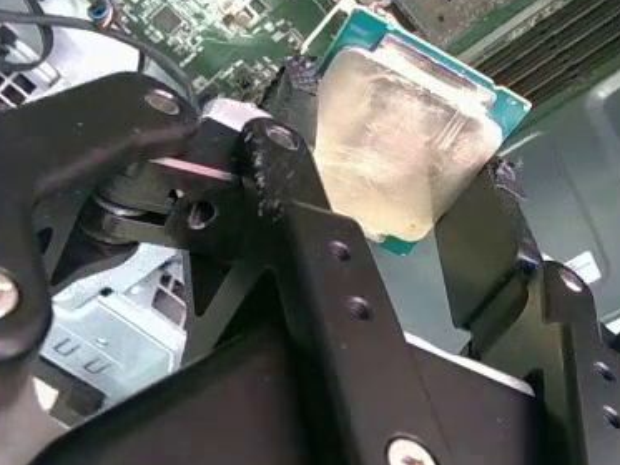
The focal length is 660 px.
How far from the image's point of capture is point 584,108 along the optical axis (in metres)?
0.323

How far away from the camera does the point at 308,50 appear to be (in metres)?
0.324

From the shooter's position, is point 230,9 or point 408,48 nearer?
point 408,48

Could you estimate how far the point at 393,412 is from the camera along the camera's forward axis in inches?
2.67

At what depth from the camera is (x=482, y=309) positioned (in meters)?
0.129

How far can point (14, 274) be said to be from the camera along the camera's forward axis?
6.6 cm

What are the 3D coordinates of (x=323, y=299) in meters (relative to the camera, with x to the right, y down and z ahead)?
(0.002, 0.008, 0.078)

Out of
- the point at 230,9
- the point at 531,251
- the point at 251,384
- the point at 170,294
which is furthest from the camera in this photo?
the point at 170,294

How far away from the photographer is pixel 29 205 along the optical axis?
7.5 centimetres

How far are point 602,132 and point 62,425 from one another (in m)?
0.296

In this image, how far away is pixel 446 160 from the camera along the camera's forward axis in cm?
14.6

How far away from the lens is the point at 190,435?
0.209 feet

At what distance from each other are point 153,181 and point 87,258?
0.015 metres

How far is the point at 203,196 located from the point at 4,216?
0.039 m

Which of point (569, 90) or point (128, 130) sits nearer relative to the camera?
point (128, 130)

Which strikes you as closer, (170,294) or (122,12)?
(122,12)

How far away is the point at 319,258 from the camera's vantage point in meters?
0.084

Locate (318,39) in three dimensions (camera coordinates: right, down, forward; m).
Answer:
(0.004, -0.095, 0.319)

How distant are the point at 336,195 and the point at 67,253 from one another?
0.071 m

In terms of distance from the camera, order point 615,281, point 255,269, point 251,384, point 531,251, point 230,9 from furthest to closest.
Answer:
1. point 230,9
2. point 615,281
3. point 531,251
4. point 255,269
5. point 251,384

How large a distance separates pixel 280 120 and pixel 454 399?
68 mm

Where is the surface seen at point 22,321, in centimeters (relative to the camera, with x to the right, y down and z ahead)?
(-2.6, 0.8, 6.3)

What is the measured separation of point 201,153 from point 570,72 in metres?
0.265
